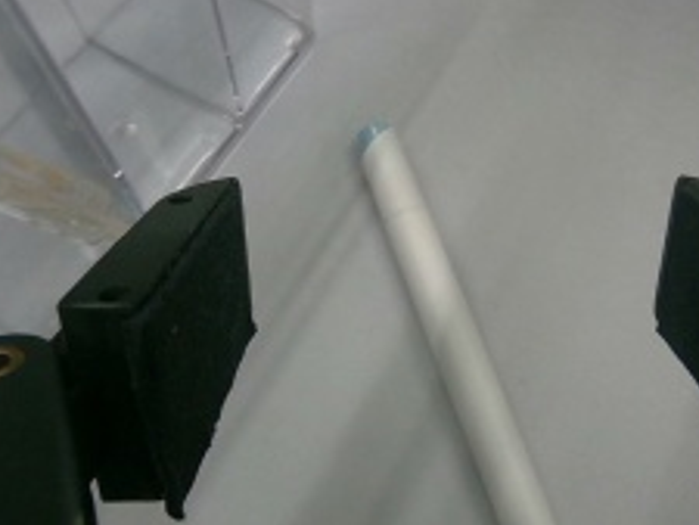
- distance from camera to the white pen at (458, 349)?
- Close to 166 millimetres.
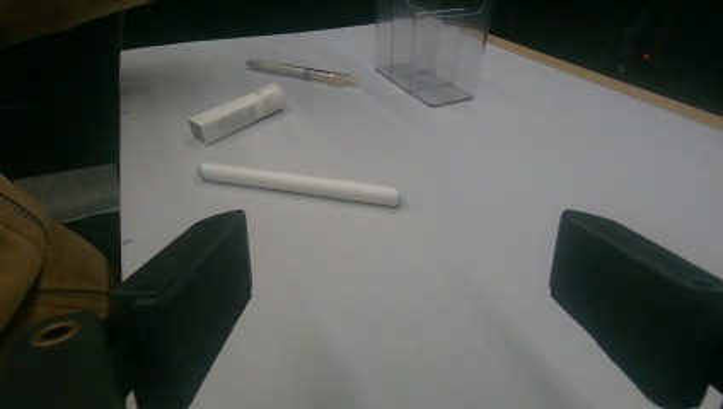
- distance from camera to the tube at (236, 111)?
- Close to 319 millimetres.
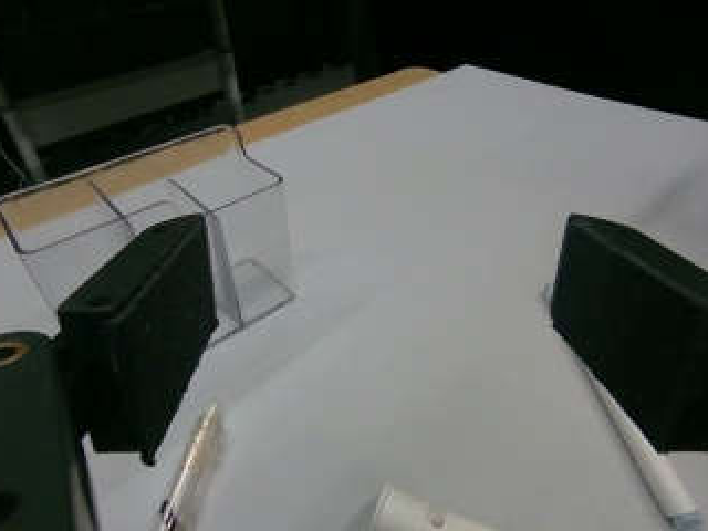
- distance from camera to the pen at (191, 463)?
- Close to 223 millimetres.
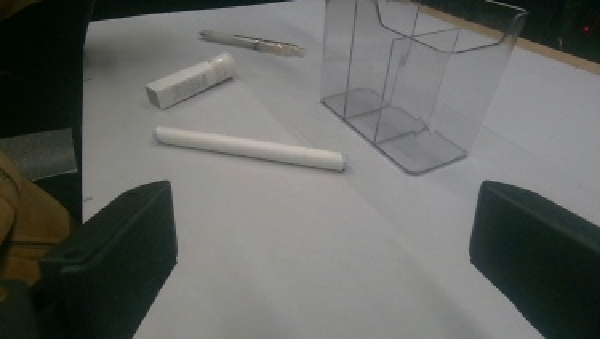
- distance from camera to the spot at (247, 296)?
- Close to 168 millimetres.
